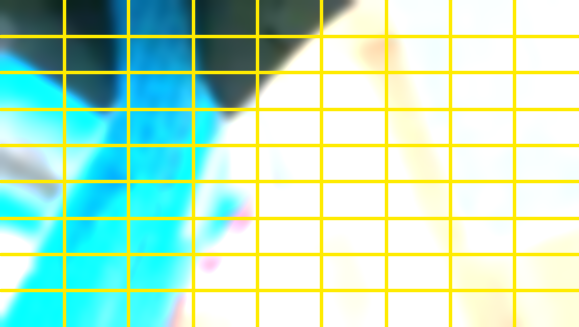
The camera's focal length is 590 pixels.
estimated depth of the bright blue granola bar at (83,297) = 7.8cm.
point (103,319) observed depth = 7.9cm.
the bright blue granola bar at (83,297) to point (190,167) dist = 2.4cm.
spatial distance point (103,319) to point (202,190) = 2.4cm.
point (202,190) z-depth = 8.9cm.
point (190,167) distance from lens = 8.7cm.
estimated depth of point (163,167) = 8.4cm.
